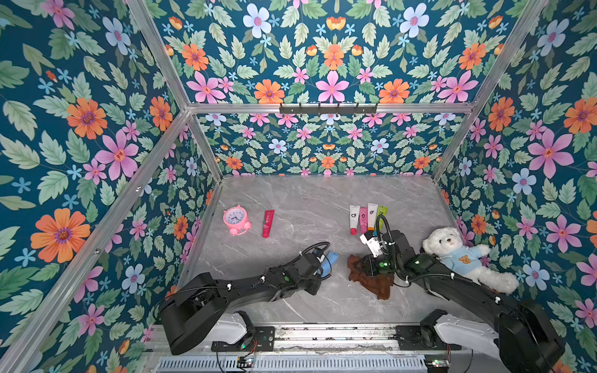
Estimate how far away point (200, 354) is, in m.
0.727
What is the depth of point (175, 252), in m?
0.912
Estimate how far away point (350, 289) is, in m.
0.856
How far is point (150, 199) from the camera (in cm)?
78.2
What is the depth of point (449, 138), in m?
1.080
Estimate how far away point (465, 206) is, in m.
1.038
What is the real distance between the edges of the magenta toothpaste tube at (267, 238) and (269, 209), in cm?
13.9
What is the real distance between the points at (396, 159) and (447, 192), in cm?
31.4
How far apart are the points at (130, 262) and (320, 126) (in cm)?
85.4
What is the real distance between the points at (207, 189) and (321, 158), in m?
0.605
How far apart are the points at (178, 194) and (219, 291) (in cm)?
63.1
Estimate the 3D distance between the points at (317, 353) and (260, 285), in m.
0.362
